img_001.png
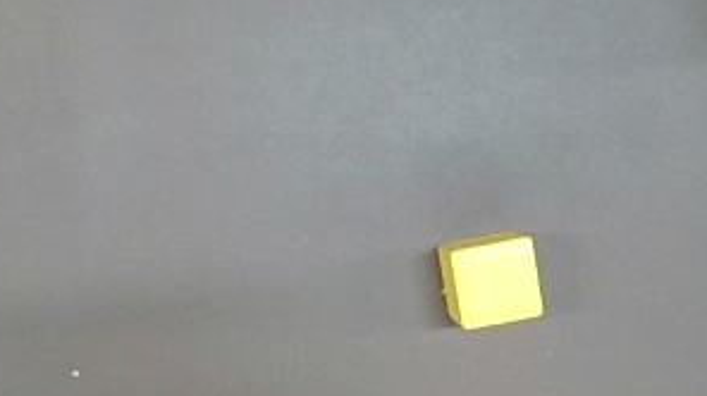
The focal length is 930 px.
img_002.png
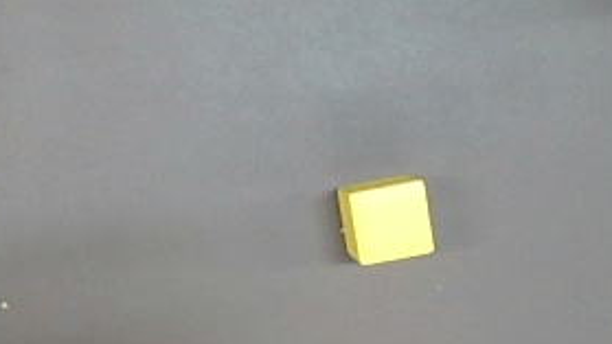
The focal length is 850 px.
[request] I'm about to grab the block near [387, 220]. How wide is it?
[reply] Edge to edge, the block near [387, 220] spans 5.9 cm.
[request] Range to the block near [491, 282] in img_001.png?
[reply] The camera sees the block near [491, 282] in img_001.png at a depth of 54.5 cm.
